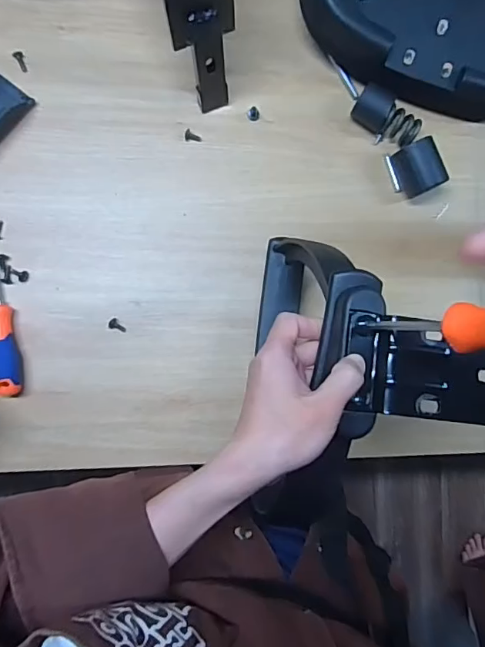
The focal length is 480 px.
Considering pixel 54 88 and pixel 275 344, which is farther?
pixel 54 88

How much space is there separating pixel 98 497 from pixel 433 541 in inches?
56.27

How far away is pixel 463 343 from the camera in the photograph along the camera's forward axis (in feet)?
0.862

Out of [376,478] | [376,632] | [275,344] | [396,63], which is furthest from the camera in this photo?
[376,478]

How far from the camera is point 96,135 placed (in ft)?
2.034

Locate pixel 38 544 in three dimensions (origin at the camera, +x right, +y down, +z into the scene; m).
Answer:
(-0.130, 0.141, 0.319)

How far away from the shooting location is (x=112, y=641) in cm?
24.4

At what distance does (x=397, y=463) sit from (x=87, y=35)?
1338mm

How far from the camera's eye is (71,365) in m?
0.617

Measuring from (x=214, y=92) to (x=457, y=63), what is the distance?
1.046ft

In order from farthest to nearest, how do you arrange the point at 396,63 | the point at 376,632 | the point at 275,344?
the point at 396,63 → the point at 376,632 → the point at 275,344

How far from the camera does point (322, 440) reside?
12.66 inches

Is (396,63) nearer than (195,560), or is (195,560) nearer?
(195,560)

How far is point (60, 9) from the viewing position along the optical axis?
635 mm

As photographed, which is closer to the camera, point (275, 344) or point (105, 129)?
point (275, 344)

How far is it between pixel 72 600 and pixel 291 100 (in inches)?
24.10

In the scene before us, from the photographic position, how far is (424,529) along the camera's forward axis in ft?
4.812

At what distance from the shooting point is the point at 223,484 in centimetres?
32.8

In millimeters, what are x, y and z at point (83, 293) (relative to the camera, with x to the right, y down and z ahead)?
(-202, -38, 621)

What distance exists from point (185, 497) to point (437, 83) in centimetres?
58.7

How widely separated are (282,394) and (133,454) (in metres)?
0.354

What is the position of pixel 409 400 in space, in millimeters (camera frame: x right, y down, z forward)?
(122, 55, 347)

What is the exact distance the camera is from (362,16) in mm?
587
